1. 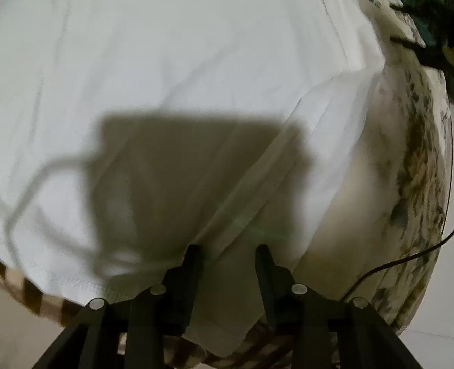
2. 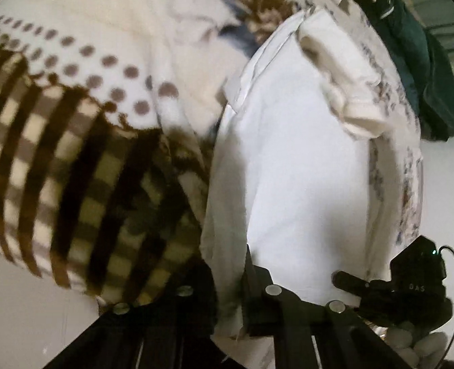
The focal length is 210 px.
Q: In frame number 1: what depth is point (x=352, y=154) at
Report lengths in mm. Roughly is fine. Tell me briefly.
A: In camera coordinates, point (x=352, y=154) has a depth of 144 millimetres.
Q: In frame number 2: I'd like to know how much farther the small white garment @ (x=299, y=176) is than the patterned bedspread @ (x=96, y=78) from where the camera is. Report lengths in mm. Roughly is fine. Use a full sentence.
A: The depth gap between the patterned bedspread @ (x=96, y=78) and the farther small white garment @ (x=299, y=176) is 87 millimetres.
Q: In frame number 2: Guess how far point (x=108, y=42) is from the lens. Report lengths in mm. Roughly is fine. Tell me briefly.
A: Measured from the camera, point (x=108, y=42) is 106 millimetres away.
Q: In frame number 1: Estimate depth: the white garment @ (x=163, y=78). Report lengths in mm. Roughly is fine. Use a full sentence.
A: The z-distance from the camera to the white garment @ (x=163, y=78) is 90 millimetres.
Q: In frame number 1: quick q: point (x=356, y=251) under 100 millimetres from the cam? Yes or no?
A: no
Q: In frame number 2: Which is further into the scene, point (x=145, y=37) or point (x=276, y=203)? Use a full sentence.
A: Of point (x=145, y=37) and point (x=276, y=203), the camera is farther from point (x=276, y=203).
